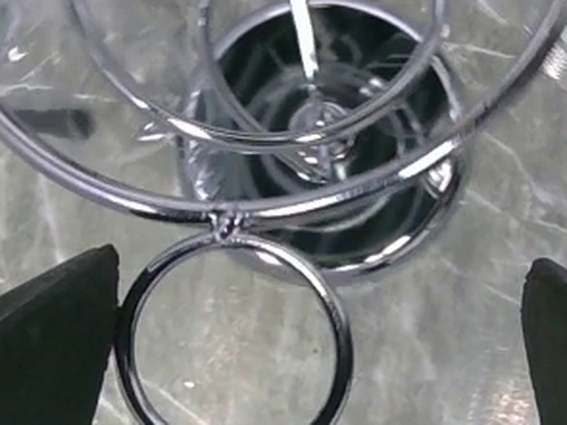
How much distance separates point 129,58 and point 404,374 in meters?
0.215

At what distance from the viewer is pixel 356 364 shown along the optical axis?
1.219ft

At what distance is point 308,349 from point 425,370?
0.192 feet

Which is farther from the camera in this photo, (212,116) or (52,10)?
(52,10)

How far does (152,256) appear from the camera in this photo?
387mm

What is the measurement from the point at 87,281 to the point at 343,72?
0.828 ft

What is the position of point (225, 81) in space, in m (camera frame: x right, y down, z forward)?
(-0.028, -0.065, 0.375)

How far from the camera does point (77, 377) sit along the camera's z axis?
0.134 metres

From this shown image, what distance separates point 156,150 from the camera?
393 mm

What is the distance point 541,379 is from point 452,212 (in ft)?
0.807

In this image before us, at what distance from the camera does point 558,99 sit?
37.3 centimetres

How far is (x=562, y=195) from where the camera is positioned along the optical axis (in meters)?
0.369

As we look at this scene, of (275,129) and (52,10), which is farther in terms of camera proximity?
(52,10)

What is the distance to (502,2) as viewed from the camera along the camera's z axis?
38.1 centimetres

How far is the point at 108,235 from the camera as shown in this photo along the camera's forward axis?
391 mm

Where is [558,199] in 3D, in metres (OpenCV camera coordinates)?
(0.138, -0.007, 0.369)

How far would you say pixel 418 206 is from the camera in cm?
37.2

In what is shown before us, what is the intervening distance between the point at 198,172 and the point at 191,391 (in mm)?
109

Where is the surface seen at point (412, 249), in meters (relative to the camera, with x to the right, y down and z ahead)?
(0.064, 0.018, 0.374)

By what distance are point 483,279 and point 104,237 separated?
192 millimetres

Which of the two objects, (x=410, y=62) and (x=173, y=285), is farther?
(x=173, y=285)
